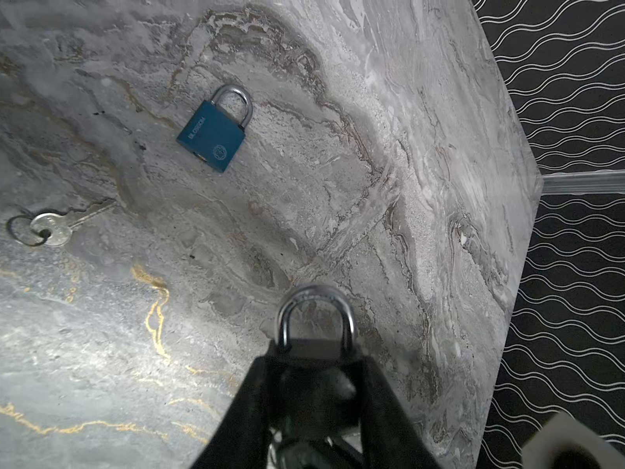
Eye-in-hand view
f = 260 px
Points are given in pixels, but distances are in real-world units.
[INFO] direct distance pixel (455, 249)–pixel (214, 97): 40 cm.
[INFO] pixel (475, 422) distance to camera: 52 cm.
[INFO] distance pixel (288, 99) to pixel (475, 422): 63 cm.
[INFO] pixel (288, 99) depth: 23 cm.
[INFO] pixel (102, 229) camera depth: 17 cm.
